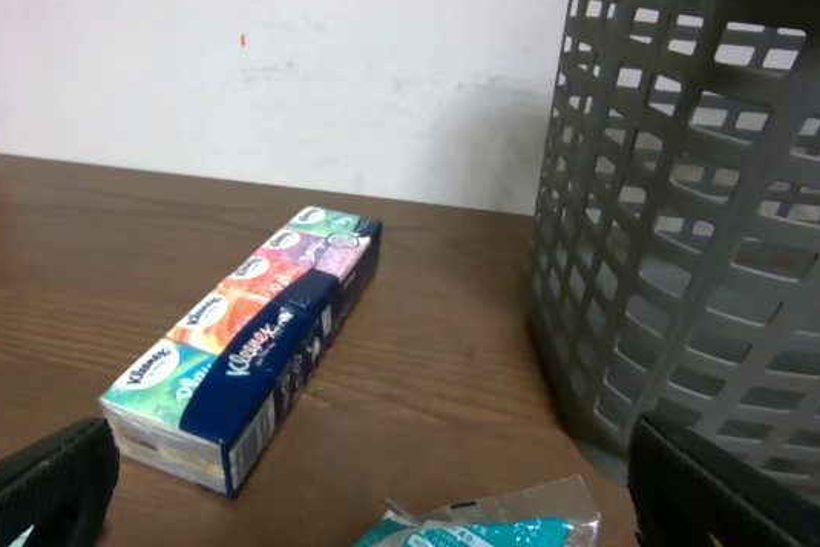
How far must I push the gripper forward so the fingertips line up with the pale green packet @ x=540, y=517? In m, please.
roughly 0.053 meters
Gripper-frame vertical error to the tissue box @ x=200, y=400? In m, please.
down 0.097 meters
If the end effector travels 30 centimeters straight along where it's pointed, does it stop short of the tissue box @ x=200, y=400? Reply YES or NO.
NO
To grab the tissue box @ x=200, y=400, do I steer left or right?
left
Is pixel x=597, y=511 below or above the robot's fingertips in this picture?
below
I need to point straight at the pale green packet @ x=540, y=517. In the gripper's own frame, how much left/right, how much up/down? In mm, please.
right 71 millimeters, down 89 millimeters
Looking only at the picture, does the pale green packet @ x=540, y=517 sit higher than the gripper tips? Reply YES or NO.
NO
